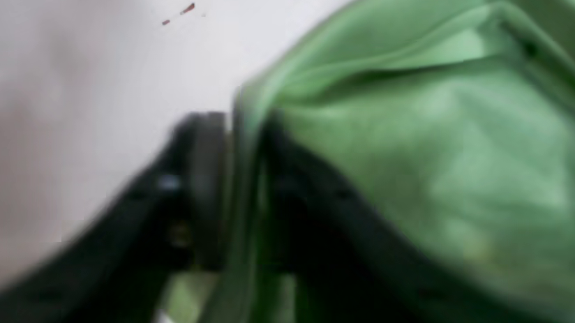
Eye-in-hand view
Query: What distance separates pixel (185, 76) from pixel (156, 173), in mm? Digits only.
Result: 142
Query: What distance separates pixel (422, 77) from pixel (471, 211), in mm? Digits only.
Result: 66
Query: What distance separates pixel (554, 266) from pixel (137, 65), in mm? Digits only.
Result: 233
Query: What's the camera depth reading for pixel (471, 211), in mm? Digits only.
Result: 183
Query: How far away does pixel (156, 173) sit from the point where this was shot, in mm? Digits only.
Result: 90
Query: At what distance from the camera does pixel (137, 65) appear, in mm? Digits only.
Result: 221
Query: Guess how far pixel (422, 77) is from the lens. In mm, please. Digits only.
Result: 194
Query: Is pixel (185, 76) out past 100 mm from the camera? Reply YES or NO.
Result: YES
